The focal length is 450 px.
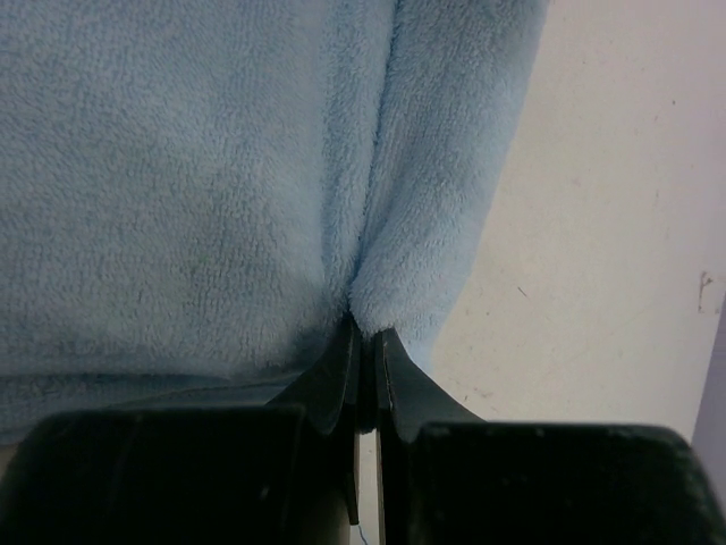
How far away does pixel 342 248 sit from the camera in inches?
5.67

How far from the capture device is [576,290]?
28.7 cm

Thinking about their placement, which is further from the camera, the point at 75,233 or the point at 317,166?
the point at 317,166

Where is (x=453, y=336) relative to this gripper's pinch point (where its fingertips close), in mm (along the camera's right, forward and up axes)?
(40, 61, -9)

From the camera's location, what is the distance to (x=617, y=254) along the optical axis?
324mm

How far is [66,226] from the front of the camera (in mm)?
103

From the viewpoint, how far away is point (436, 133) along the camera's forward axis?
5.86 inches

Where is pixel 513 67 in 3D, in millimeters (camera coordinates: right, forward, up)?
(49, 155, 74)

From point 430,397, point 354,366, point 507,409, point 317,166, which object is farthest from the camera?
point 507,409

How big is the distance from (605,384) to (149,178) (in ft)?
1.084

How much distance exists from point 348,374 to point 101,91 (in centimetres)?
9.0

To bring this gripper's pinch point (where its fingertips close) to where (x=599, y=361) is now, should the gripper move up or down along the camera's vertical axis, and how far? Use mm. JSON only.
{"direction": "down", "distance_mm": 41}

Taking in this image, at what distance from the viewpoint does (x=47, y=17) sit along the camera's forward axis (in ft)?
0.330

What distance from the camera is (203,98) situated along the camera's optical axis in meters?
0.122

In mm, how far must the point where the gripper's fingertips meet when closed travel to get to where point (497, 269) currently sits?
106

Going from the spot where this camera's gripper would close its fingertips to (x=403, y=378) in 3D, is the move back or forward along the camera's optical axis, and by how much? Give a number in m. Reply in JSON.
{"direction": "back", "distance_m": 0.054}

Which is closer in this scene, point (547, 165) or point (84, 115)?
point (84, 115)

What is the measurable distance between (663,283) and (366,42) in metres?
0.364

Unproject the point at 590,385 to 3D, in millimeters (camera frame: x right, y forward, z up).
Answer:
(154, 312, -74)

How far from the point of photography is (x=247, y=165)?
0.128 meters

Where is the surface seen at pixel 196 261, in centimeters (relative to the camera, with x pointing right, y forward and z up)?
(-4.9, 12.3, 0.5)

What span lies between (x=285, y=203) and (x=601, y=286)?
259mm

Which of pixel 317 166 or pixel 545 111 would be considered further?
pixel 545 111

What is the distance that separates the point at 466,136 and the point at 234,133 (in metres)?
0.075

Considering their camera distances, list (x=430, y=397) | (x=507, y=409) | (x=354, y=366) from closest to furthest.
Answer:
1. (x=430, y=397)
2. (x=354, y=366)
3. (x=507, y=409)

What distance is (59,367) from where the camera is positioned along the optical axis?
0.105 m

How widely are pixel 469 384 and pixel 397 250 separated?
0.356ft
